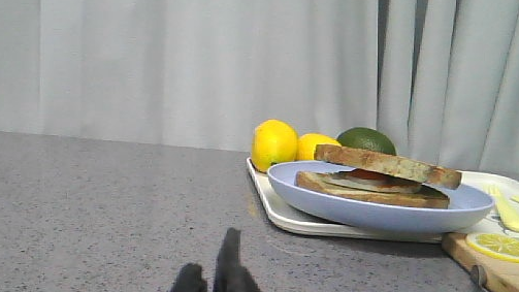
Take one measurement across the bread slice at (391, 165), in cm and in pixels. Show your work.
True span ~ 14.0 cm
Opposite edges: (316, 149), (460, 180)
Span in pixels = sqrt((460 - 316)**2 + (180 - 149)**2) = 147 px
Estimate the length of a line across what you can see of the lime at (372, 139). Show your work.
True span ~ 6.9 cm
Opposite edges: (340, 134), (393, 143)
Span in pixels = sqrt((393 - 340)**2 + (143 - 134)**2) = 54 px
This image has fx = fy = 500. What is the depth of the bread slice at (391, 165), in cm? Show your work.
Distance from the camera = focal length * true span / span in pixels = 500 * 14.0 / 147 = 47.6 cm
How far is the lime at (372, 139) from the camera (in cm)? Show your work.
Distance from the camera = focal length * true span / span in pixels = 500 * 6.9 / 54 = 63.9 cm
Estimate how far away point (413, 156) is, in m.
0.828
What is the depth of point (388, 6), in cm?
75.1
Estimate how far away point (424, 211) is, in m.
0.423
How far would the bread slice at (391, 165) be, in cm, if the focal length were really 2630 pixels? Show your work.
Distance from the camera = focal length * true span / span in pixels = 2630 * 14.0 / 147 = 250.5 cm
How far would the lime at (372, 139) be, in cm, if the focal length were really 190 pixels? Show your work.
Distance from the camera = focal length * true span / span in pixels = 190 * 6.9 / 54 = 24.3 cm
